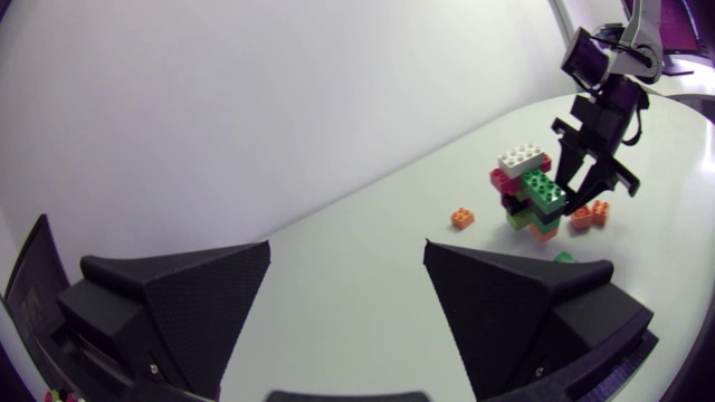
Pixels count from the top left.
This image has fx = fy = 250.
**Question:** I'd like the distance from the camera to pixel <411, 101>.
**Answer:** The camera is 773 mm from pixel <411, 101>.

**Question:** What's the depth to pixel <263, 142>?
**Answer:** Its depth is about 726 mm.

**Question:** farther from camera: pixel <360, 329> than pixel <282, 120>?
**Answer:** no

